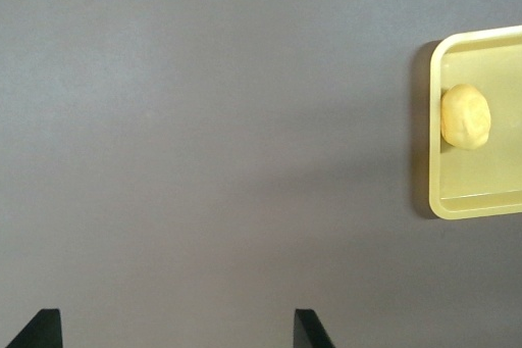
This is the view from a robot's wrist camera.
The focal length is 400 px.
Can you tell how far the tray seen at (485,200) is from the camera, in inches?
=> That's 23.0 inches.
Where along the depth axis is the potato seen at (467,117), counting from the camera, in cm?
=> About 52.9 centimetres from the camera.
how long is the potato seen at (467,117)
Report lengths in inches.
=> It's about 3.5 inches long.
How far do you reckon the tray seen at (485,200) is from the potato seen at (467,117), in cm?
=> 14.2 centimetres or so.
